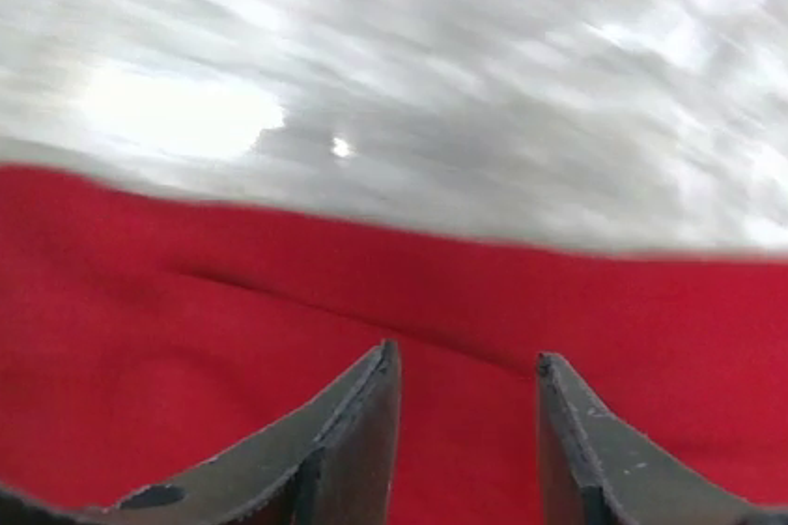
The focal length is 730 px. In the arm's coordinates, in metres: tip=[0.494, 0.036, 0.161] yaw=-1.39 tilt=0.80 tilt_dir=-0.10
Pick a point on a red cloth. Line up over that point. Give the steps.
Red cloth: at (101, 335)
Spot straight below the gripper: (383, 281)
Gap right in the image ≈ -0.099 m
Gap up in the image ≈ -0.017 m
Image right, in the arm's axes = (cos(yaw), sin(yaw)) = (cos(-1.39), sin(-1.39)) = (0.180, -0.984)
Image up, in the arm's axes = (-sin(yaw), cos(yaw)) = (0.984, 0.180)
Move = gap right × image right + gap up × image up = -0.099 × (0.180, -0.984) + (-0.017) × (0.984, 0.180) = (-0.035, 0.094) m
New position = tip + move = (0.494, 0.036) + (-0.035, 0.094) = (0.459, 0.130) m
Length of the move = √((-0.035)² + 0.094²) = 0.100 m
Lined up before moving (within 0.02 m)? 0.100 ≥ 0.02, so no
